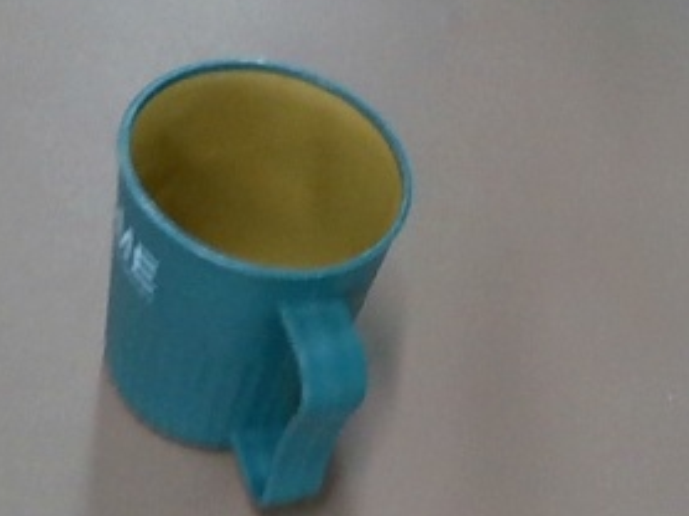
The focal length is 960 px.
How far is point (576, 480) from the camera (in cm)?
33.5
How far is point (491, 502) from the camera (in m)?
0.32
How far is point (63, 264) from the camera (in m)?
0.34
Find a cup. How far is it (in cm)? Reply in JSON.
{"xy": [261, 187], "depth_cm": 31.4}
